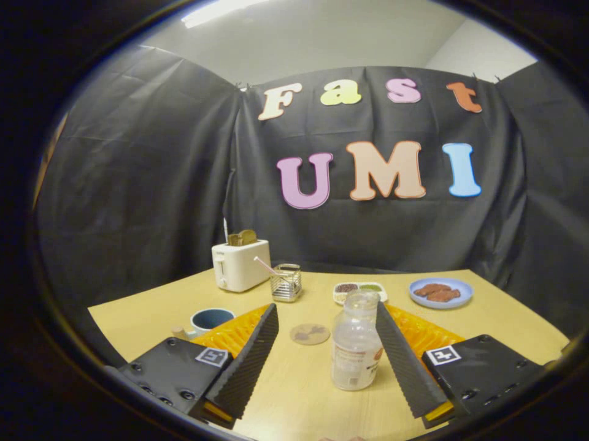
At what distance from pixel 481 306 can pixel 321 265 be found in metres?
0.716

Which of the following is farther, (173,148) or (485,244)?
(173,148)

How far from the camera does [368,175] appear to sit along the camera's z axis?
822 mm

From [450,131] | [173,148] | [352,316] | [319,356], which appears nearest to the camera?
[352,316]

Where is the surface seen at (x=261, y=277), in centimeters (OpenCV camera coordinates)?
(-11.6, 21.4, 63.8)

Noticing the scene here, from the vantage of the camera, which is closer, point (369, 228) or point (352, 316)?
point (352, 316)

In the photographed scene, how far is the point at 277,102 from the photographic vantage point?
3.593 ft

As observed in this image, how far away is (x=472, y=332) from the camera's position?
20.9 cm

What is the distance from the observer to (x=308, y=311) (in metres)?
0.428

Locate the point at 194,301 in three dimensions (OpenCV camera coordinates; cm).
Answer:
(-31.0, 26.4, 50.3)

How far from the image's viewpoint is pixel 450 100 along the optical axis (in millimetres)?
630

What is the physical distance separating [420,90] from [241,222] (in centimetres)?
133.5

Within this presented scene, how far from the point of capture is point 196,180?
969 mm

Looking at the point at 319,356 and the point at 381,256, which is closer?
the point at 319,356

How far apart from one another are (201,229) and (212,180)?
0.320 meters

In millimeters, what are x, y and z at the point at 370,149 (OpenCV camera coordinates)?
(331, -377, 820)

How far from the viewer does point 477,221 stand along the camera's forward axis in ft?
1.855

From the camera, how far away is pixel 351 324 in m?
0.161

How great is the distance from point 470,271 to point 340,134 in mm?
905

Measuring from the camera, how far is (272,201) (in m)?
1.057

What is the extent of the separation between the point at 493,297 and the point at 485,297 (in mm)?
30

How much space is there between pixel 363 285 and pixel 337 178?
57.7cm

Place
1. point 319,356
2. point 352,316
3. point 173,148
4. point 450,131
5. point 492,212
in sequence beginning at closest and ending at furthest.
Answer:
point 352,316, point 319,356, point 492,212, point 450,131, point 173,148
